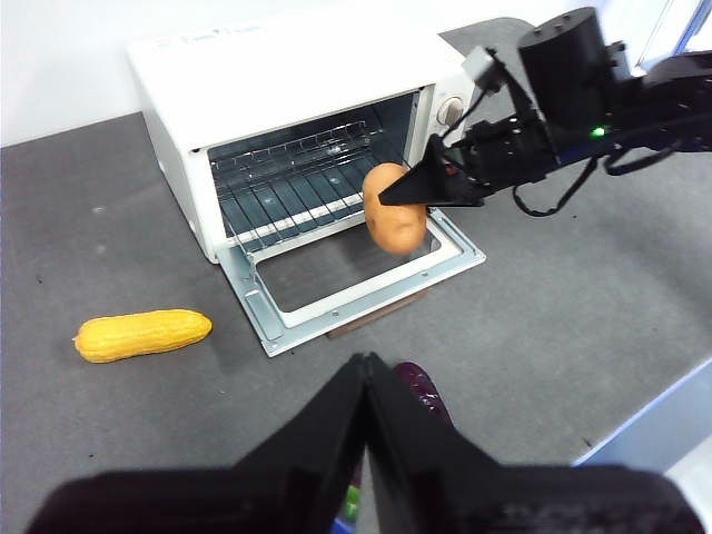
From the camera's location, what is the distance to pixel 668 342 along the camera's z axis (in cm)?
61.7

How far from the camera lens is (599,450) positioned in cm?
52.8

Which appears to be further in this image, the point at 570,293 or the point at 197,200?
the point at 570,293

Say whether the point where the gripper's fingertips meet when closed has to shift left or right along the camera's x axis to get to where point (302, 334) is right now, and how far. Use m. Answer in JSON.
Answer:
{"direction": "left", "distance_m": 0.066}

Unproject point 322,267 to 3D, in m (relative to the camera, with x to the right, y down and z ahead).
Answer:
(-0.055, 0.000, 0.651)

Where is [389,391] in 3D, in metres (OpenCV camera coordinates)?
(0.005, 0.026, 0.106)

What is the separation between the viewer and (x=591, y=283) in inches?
26.26

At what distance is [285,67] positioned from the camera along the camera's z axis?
0.56 m

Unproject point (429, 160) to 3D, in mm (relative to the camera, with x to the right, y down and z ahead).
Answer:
(63, -103, 484)

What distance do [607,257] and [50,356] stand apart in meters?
0.70

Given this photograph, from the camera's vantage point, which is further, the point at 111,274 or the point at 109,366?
the point at 111,274

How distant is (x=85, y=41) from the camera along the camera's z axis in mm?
709

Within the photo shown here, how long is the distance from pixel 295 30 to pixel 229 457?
1.603 ft

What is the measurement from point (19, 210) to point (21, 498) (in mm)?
387

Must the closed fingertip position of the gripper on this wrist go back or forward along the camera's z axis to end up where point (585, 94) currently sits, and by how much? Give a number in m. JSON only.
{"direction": "forward", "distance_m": 0.269}

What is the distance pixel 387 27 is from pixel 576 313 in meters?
0.43

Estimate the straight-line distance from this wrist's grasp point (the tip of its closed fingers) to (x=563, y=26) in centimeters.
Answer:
35.7

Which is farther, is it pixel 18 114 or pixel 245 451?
pixel 18 114

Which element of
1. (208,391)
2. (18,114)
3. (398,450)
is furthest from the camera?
(18,114)

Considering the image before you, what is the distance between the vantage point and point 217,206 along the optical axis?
21.46 inches

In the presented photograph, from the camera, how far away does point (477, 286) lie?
651 mm

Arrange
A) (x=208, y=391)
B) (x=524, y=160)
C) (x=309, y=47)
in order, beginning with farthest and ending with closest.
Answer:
(x=309, y=47) > (x=208, y=391) > (x=524, y=160)

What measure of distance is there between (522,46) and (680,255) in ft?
1.56

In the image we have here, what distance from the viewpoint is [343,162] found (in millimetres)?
726

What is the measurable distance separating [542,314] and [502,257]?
0.314 ft

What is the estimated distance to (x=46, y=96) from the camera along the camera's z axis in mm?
734

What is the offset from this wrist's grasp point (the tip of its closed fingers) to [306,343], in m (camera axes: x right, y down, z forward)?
(-0.068, 0.058, 0.459)
